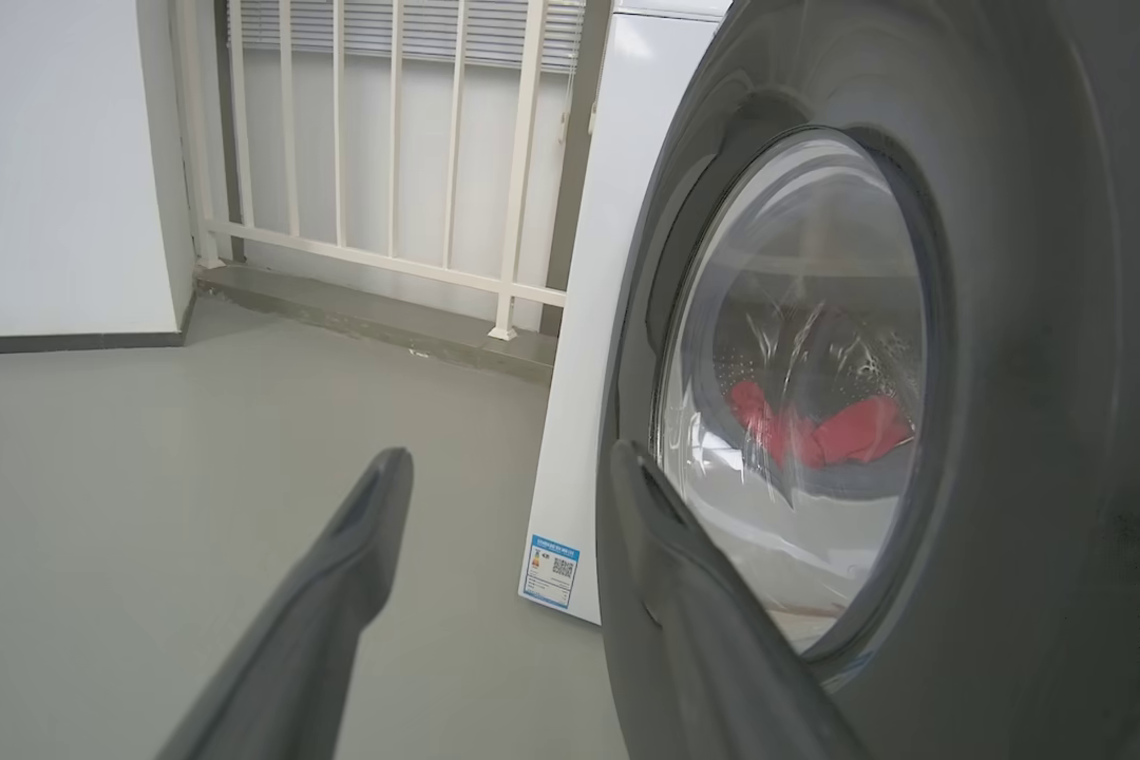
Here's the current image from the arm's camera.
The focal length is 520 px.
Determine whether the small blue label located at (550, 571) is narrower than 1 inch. nope
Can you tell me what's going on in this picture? Two dark gripper fingers reach toward a front-loading appliance with something red visible through its round window, in a room with a grey floor and a cream railing.
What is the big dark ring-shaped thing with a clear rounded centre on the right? It looks like the door of a front-loading washing machine.
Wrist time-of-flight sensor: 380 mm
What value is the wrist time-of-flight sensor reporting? The wrist time-of-flight sensor is reporting 380 mm.
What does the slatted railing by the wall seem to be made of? Painted metal
